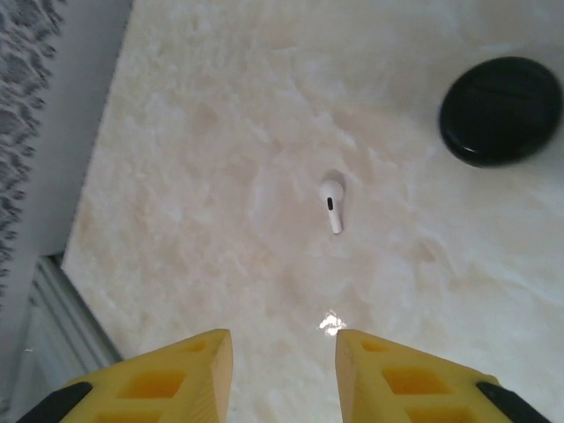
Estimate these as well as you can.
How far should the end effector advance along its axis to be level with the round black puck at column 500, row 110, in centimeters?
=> 8.7 centimeters
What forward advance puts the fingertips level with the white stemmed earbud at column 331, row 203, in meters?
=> 0.120 meters
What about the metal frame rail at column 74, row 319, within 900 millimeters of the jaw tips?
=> yes
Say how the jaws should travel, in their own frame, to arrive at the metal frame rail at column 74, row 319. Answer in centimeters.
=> 26.1 centimeters left / 23.4 centimeters down / 26.5 centimeters forward
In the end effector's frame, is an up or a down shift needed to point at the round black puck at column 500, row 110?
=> up
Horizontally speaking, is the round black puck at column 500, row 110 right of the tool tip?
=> yes
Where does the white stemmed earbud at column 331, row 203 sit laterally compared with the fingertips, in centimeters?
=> 2.9 centimeters right
